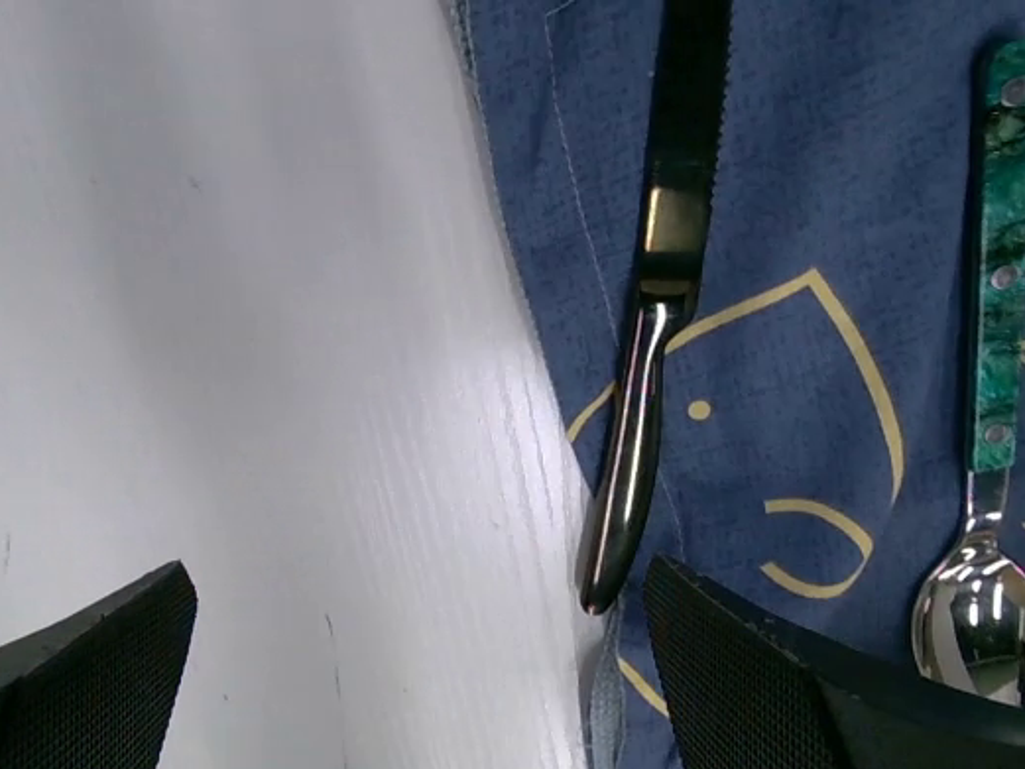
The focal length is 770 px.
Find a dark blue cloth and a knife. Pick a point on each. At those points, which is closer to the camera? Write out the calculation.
Dark blue cloth: pixel (809, 486), depth ~ 23.0 cm
Knife: pixel (687, 93), depth ~ 19.4 cm
Depths: 19.4 < 23.0
Closer to the camera: knife
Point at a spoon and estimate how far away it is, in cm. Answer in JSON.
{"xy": [980, 638], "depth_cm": 25.1}
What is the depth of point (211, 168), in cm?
20.9
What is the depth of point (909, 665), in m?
0.27
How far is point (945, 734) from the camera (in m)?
0.06
